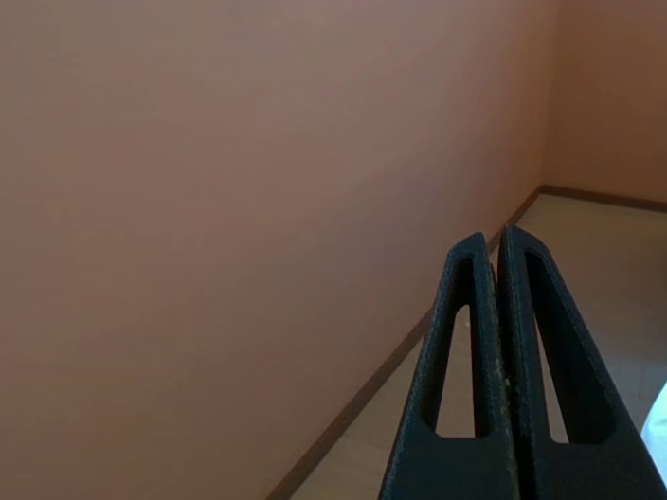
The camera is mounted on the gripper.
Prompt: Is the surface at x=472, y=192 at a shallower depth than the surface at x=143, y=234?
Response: nope

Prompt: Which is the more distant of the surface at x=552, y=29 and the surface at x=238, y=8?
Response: the surface at x=552, y=29

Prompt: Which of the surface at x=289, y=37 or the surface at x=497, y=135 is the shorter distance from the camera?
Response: the surface at x=289, y=37

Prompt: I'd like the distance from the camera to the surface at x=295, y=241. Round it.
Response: 1.04 meters

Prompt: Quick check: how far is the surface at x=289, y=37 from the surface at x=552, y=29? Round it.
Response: 1.54 meters

